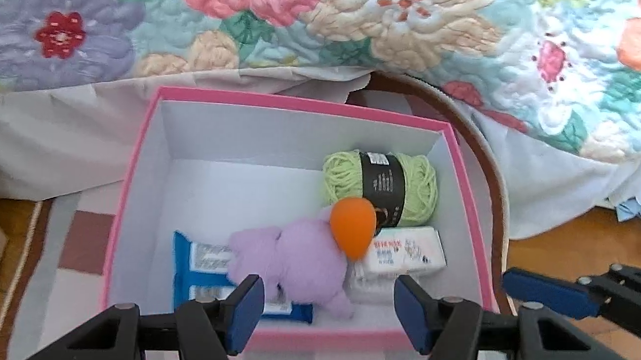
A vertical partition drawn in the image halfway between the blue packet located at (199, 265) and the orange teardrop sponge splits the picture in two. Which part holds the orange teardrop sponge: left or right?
right
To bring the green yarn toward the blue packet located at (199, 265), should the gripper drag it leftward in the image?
yes
